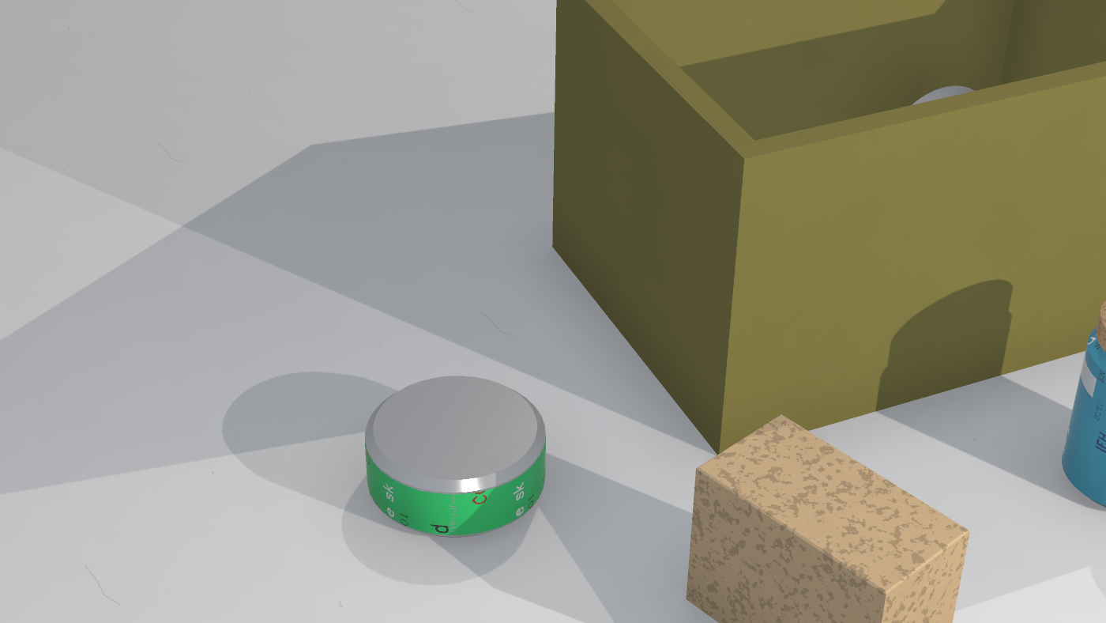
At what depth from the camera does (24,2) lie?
1.31 m

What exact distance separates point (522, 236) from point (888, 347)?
0.24 meters

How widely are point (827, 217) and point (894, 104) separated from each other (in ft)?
0.86

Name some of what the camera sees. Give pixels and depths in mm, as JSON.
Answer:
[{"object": "can", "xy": [455, 456], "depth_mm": 867}]

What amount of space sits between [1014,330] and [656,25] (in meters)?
0.24

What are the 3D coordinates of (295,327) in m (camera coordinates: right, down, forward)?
(-0.137, 0.009, 1.005)

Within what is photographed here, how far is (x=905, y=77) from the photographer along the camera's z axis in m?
1.10

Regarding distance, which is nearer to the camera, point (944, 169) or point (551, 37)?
point (944, 169)

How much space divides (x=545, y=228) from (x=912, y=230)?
26.1 cm

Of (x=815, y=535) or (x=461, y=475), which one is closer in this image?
(x=815, y=535)

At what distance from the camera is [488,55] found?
125.5 cm

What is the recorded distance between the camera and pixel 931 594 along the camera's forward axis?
770 millimetres

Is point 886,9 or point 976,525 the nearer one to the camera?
point 976,525

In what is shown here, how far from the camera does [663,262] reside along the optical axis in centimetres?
93.1

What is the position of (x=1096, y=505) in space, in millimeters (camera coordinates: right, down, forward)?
(259, 92, 899)

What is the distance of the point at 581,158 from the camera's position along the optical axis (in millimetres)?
1000

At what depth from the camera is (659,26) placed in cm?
100.3

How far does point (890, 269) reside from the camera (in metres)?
0.90
